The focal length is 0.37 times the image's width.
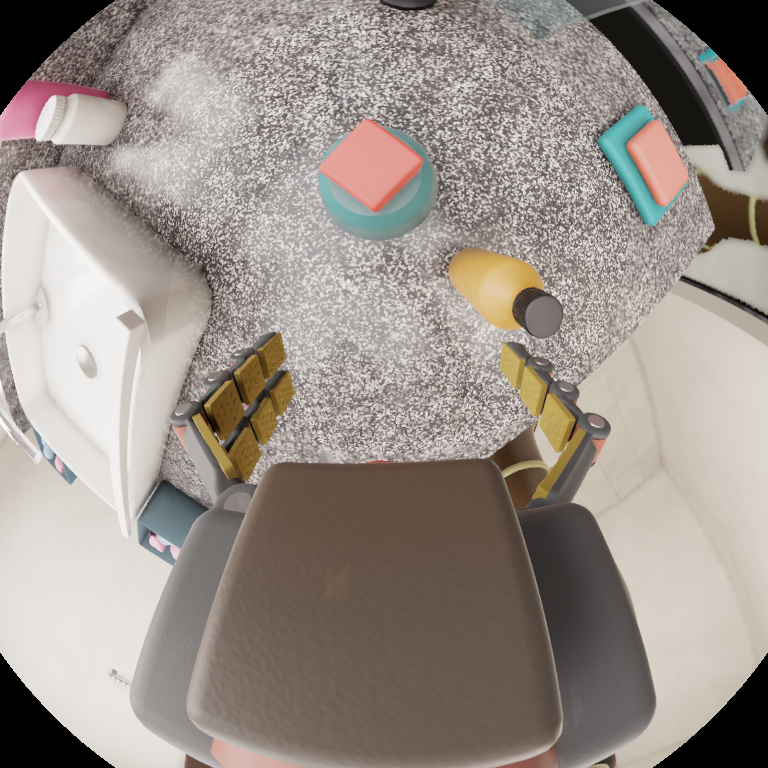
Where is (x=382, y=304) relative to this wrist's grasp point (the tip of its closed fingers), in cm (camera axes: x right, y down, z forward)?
(-0.7, -6.9, 12.5)

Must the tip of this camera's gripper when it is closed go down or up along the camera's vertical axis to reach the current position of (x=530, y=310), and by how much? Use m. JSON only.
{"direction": "up", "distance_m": 0.023}

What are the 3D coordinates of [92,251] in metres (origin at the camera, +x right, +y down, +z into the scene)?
(-0.281, -0.128, 0.145)

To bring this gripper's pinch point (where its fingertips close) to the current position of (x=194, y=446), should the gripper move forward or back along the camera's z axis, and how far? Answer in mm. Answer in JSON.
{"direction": "back", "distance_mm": 90}

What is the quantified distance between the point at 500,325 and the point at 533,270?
45 mm

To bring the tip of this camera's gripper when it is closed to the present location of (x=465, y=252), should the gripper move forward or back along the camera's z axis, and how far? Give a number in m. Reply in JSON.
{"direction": "forward", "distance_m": 0.069}

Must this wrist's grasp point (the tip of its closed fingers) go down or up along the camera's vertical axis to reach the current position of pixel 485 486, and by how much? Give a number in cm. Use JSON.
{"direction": "down", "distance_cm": 2.7}

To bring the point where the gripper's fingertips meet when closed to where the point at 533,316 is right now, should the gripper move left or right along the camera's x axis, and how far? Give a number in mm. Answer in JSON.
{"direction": "right", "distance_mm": 74}

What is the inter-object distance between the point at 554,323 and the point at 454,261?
0.475 feet

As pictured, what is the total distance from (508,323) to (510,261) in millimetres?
42

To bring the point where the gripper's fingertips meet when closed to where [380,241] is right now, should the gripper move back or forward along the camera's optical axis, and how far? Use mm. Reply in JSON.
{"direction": "forward", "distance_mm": 91}

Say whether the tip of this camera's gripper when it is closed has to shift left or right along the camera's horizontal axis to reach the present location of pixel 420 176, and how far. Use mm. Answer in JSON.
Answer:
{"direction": "right", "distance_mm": 22}

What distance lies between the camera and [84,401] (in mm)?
374

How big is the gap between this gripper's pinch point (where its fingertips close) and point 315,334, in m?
0.172

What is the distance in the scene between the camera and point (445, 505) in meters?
0.027

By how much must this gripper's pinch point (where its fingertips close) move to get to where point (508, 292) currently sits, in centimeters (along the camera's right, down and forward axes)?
(7.1, -4.1, -1.2)

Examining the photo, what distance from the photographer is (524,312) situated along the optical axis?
0.134 metres

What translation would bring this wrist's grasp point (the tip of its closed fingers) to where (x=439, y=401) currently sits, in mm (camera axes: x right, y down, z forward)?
(65, 38, 187)

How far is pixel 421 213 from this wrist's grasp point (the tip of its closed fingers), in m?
0.140

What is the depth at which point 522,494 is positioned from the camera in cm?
76.0
